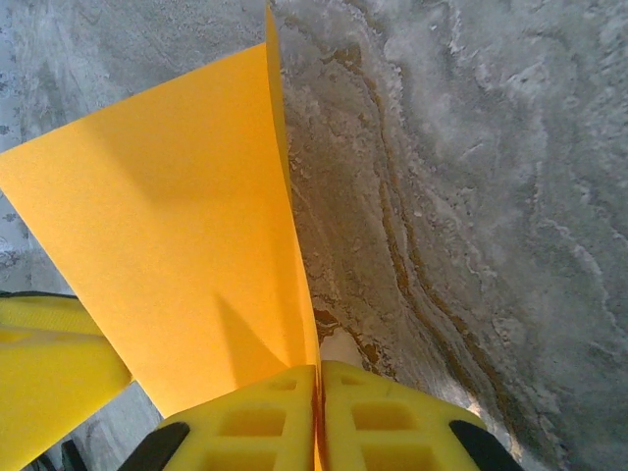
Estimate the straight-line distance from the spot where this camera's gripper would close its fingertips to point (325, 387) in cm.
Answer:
1.8

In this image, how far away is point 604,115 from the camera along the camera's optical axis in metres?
0.07

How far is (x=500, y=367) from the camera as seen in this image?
0.286 ft

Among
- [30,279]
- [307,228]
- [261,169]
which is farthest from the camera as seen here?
[30,279]

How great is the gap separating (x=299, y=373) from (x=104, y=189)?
0.07 metres

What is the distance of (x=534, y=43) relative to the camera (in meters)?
0.08

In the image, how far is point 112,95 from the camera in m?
0.24

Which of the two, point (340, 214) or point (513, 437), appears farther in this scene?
point (340, 214)

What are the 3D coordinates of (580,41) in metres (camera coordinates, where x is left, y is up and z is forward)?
(-0.050, 0.036, 0.071)

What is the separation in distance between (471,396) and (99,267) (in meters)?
0.11

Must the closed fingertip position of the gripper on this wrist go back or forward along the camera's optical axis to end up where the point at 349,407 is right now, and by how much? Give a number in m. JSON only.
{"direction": "back", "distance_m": 0.024}

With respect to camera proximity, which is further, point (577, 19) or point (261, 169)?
point (261, 169)

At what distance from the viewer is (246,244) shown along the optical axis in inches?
4.37

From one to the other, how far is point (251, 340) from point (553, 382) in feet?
0.26

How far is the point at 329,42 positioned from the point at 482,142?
5.7 cm

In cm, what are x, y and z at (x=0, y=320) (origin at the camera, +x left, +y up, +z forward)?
(11.1, -3.0, 13.4)

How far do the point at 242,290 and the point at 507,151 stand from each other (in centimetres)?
7.9

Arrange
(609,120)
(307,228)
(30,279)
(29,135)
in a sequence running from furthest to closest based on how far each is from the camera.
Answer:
1. (30,279)
2. (29,135)
3. (307,228)
4. (609,120)

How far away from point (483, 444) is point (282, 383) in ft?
0.13

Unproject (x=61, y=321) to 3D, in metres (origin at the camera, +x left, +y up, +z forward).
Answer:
(0.091, -0.031, 0.135)

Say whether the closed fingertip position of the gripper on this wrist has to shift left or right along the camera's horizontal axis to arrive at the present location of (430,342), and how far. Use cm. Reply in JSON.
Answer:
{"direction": "right", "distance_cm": 2.9}

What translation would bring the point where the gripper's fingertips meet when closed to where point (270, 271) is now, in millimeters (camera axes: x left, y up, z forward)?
(14, 25, 19)

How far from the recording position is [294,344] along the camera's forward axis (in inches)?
4.55

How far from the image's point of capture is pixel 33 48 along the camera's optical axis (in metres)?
0.37

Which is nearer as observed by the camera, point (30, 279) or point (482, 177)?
point (482, 177)

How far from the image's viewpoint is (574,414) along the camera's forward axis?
7.8 centimetres

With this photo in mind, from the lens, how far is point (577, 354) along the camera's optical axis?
0.08m
